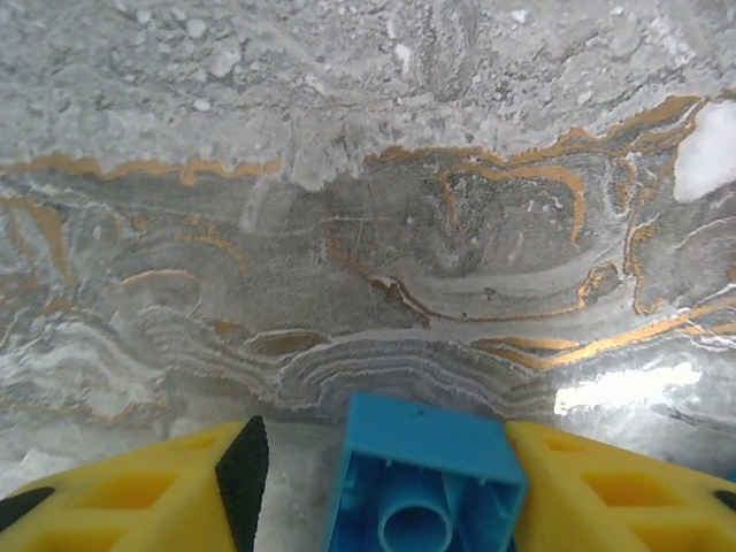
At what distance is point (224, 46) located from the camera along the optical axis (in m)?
0.083

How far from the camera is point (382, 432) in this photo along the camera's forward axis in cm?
7.9

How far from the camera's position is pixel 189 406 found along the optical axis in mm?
98

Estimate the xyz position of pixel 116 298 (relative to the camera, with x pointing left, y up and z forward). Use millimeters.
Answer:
(53, -5, 93)

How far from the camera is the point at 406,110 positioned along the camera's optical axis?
0.085 m

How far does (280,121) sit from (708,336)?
0.098m

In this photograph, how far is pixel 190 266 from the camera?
92 mm

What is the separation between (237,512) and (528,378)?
2.46 inches

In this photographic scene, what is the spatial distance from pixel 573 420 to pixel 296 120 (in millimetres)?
85

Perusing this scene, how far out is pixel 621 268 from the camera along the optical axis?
91 millimetres

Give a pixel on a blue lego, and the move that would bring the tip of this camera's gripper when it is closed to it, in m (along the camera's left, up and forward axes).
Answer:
(427, 483), offset (-0.008, -0.001, -0.014)

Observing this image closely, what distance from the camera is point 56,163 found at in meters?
0.087

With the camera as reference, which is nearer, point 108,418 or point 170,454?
point 170,454

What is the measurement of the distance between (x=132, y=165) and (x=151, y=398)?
0.049 m

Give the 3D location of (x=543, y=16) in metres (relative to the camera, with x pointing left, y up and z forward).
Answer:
(-0.031, 0.047, 0.081)

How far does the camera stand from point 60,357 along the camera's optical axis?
0.096 meters
